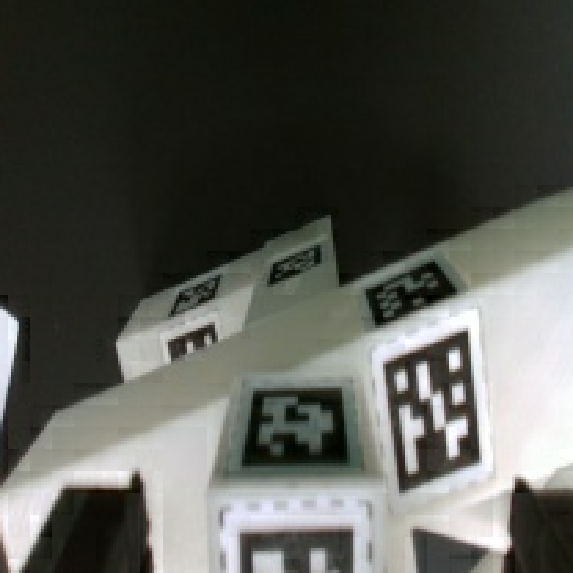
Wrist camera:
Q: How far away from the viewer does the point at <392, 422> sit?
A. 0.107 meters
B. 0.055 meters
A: A.
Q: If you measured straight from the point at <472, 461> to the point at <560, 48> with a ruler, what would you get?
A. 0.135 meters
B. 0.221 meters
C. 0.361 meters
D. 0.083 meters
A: A.
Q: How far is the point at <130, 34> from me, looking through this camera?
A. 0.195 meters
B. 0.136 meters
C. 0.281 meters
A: A.
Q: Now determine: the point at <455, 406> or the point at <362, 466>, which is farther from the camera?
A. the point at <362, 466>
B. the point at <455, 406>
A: B.
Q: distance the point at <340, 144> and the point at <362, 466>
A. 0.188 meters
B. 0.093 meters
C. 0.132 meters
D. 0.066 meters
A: C.
